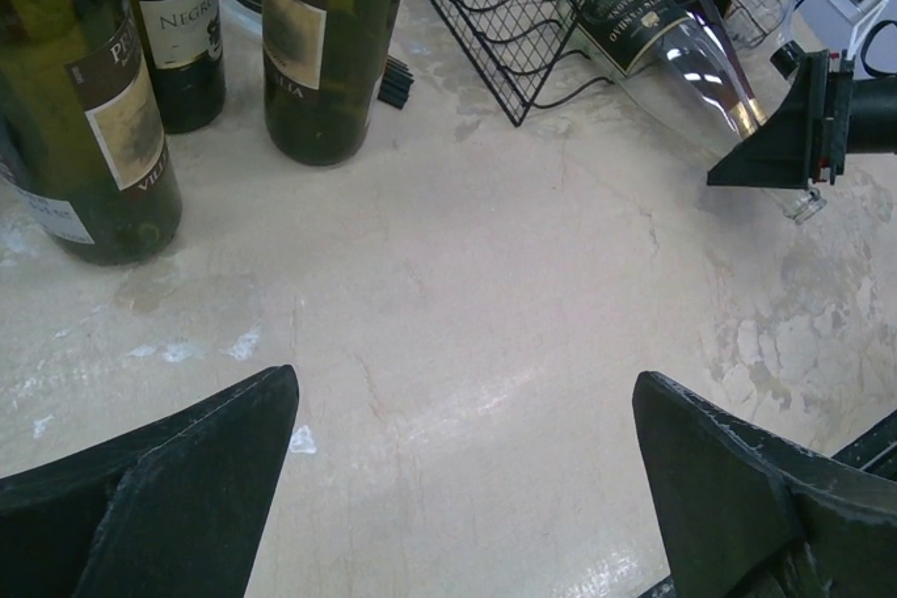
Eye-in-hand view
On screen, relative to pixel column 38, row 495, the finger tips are higher.
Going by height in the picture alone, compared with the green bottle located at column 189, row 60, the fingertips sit lower.
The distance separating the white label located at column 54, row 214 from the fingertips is 25.2 centimeters.
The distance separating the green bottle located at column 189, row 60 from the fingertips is 30.3 centimeters.
